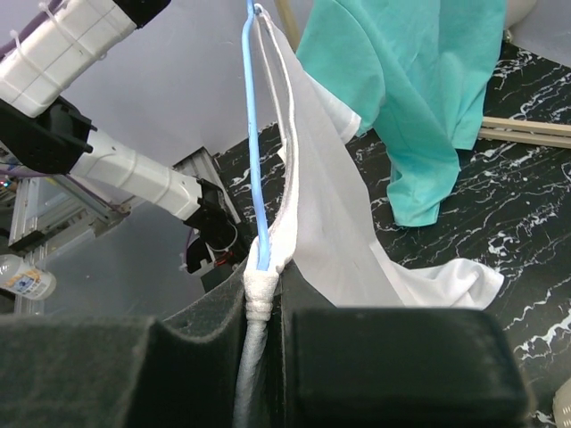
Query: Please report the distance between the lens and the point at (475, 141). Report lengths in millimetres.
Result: 632
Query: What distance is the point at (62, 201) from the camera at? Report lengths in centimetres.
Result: 96.2
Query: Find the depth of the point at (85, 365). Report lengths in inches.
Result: 1.2
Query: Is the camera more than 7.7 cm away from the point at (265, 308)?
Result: yes
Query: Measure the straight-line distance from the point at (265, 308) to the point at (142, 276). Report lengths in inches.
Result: 28.8
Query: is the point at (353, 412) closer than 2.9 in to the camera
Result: yes
